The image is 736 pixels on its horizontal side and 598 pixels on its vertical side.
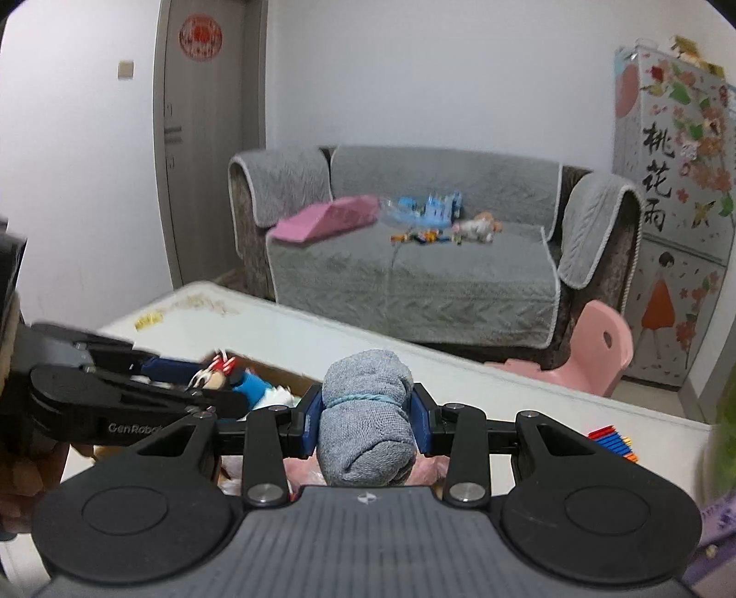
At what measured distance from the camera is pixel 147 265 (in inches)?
56.63

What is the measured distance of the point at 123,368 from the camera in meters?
0.181

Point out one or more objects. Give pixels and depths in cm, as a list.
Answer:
- rolled grey towel (365,421): 11.1 cm
- striped block (612,439): 30.4 cm

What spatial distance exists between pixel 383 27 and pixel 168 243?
160.9 cm

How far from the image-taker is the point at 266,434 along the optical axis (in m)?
0.082

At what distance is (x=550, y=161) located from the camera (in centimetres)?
126.6

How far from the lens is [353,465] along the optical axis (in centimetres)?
10.3

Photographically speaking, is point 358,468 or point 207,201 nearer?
point 358,468

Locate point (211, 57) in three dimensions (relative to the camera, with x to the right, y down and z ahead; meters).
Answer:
(-0.907, -1.495, 1.402)

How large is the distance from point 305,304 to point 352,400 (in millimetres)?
1294

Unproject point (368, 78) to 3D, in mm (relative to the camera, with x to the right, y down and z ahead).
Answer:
(2, -1261, 1511)

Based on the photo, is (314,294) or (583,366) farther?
(314,294)

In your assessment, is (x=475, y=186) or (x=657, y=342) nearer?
(x=657, y=342)

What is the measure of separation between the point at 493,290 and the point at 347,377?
0.969 m

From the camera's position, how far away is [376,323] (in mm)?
1267

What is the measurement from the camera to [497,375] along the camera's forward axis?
446 millimetres

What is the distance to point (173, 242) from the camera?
1545mm

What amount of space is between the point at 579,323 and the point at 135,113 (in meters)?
1.895
